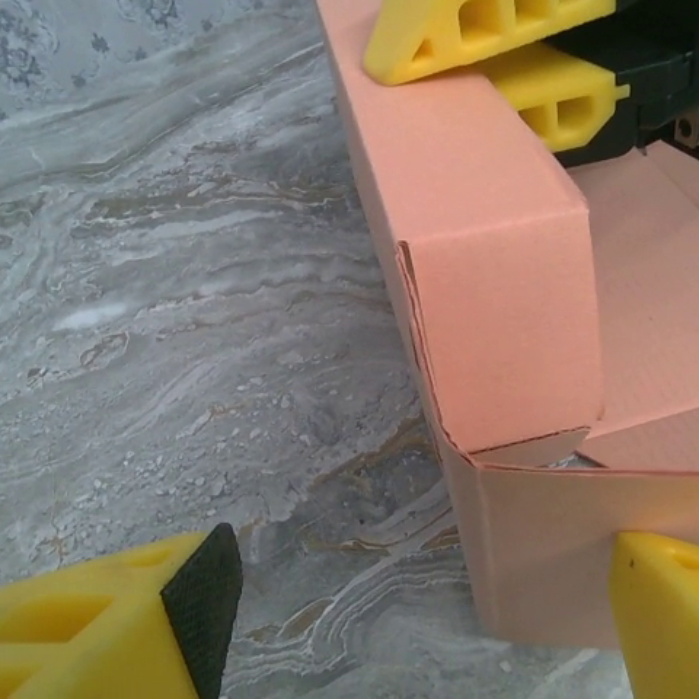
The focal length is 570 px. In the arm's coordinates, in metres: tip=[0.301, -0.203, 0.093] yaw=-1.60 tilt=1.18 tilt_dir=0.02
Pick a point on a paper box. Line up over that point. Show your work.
Paper box: at (654, 316)
Where the gripper would land: (455, 677)
Gap right in the image ~ 0.083 m
Gap up in the image ~ 0.120 m
Image right, in the arm's axes = (cos(yaw), sin(yaw)) = (cos(-1.60), sin(-1.60)) = (-0.029, -1.000)
Image up, in the arm's axes = (-sin(yaw), cos(yaw)) = (1.000, -0.029)
Move = gap right * image right + gap up * image up = 0.083 * (-0.029, -1.000) + 0.120 * (1.000, -0.029) = (0.118, -0.086) m
Target = tip + move = (0.301, -0.203) + (0.118, -0.086) = (0.419, -0.289) m
Distance to move = sqrt(0.118**2 + (-0.086)**2) = 0.146 m
Lined up before the move (within 0.02 m)? 0.146 >= 0.02, so no
